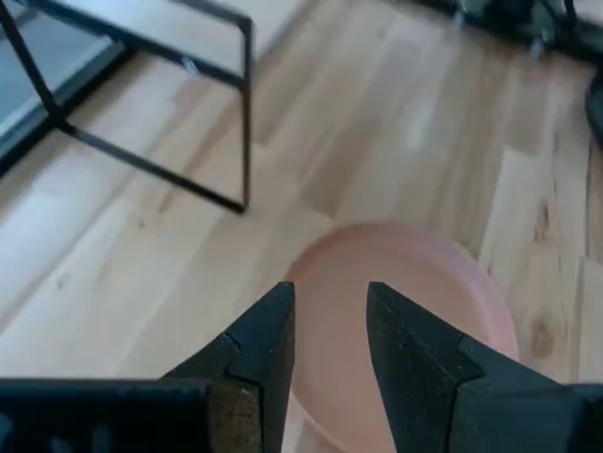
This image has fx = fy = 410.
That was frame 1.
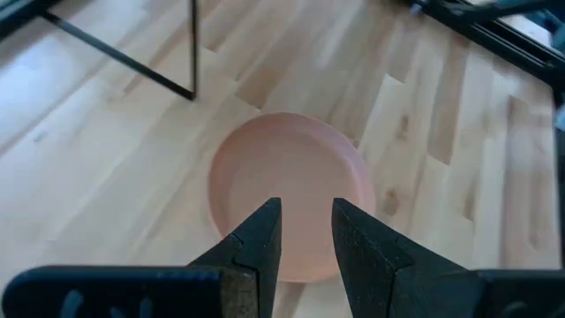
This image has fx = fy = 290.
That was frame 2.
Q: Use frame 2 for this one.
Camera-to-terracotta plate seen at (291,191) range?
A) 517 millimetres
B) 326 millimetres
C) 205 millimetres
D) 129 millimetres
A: B)
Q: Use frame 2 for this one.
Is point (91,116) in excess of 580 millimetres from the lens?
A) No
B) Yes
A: A)
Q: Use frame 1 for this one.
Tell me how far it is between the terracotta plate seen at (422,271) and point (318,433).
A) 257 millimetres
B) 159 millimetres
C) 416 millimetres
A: B)
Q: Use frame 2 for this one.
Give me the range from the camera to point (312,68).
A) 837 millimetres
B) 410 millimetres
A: B)
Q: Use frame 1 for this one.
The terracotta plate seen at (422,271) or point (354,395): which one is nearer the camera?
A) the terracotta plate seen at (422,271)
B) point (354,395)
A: B)
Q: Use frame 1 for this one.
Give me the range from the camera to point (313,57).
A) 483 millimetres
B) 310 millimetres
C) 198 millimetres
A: A)
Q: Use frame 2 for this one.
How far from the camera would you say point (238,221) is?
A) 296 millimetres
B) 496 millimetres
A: A)
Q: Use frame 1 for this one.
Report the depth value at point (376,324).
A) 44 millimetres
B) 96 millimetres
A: B)
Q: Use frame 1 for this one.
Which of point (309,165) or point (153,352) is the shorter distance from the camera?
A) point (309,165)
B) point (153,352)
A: B)
